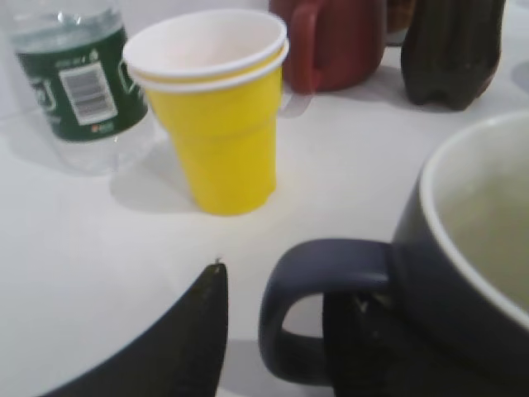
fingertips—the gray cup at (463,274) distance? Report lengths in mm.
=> roughly 59 mm
